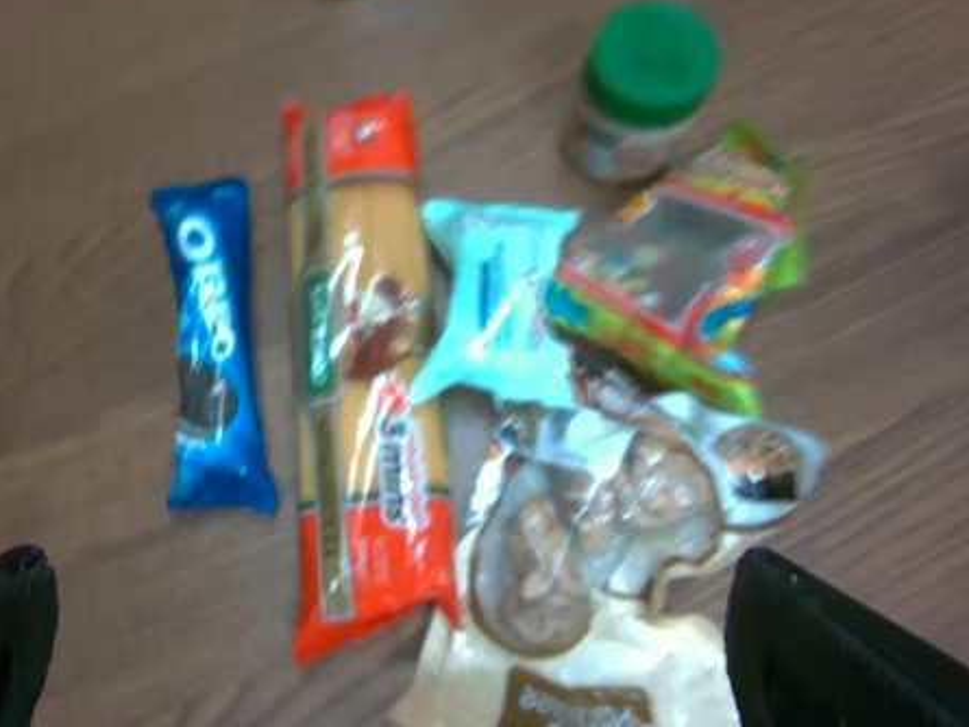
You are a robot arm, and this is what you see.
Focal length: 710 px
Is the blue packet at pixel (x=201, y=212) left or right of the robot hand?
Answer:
From what I can see, left.
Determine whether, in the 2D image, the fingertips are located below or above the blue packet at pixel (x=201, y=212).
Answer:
In the 2D image, the fingertips are below the blue packet at pixel (x=201, y=212).
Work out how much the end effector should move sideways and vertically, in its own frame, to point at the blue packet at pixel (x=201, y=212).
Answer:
To center the blue packet at pixel (x=201, y=212) on the tool axis, the gripper moves 0.102 meters to the left and 0.041 meters down.
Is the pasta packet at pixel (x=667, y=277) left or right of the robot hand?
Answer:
From what I can see, right.
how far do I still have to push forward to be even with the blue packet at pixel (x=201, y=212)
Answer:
0.322 meters along the approach axis.
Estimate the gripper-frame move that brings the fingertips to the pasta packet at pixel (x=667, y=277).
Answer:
Go 0.145 meters to the right, 0.059 meters down and 0.265 meters forward.
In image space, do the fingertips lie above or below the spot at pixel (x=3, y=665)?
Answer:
The fingertips appear above the spot at pixel (x=3, y=665) in the image.
